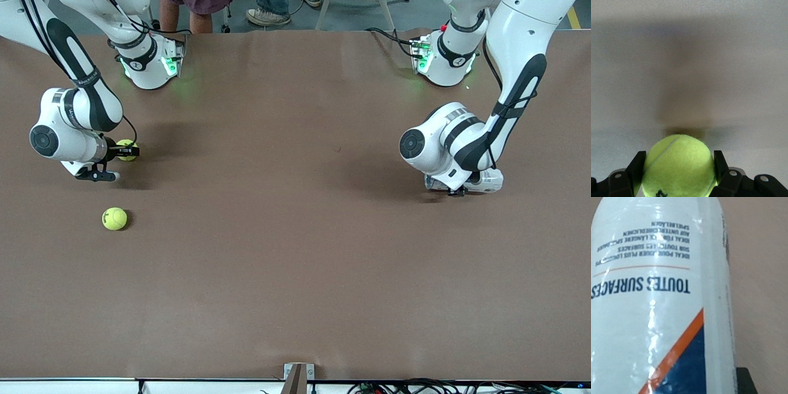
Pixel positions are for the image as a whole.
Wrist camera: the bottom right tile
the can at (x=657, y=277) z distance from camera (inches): 5.3
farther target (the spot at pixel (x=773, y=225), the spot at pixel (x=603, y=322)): spot at pixel (x=773, y=225)
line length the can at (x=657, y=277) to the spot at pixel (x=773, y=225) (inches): 5.5
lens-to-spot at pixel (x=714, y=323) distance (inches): 5.3
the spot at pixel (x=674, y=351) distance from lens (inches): 4.9
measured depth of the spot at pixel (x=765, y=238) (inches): 9.5
